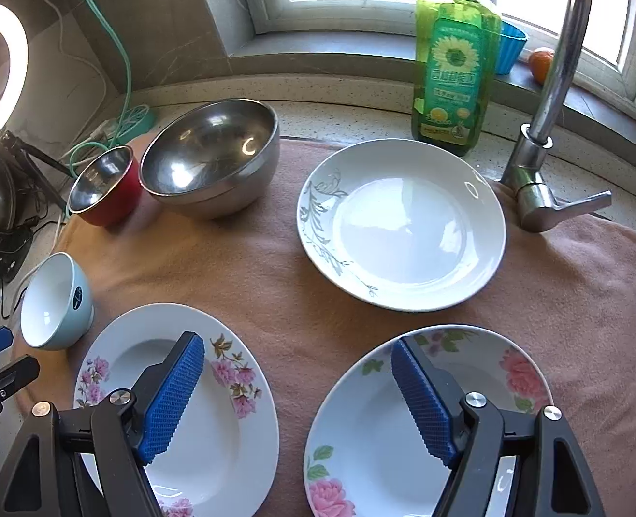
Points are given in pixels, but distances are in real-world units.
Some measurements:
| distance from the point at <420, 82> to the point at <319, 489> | 38.1 cm |
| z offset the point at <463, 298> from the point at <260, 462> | 2.9 cm |
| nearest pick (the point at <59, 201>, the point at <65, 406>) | the point at <65, 406> |
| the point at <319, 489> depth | 14.7 cm |
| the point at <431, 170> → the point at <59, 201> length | 57.9 cm |
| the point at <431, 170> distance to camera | 27.3 cm |
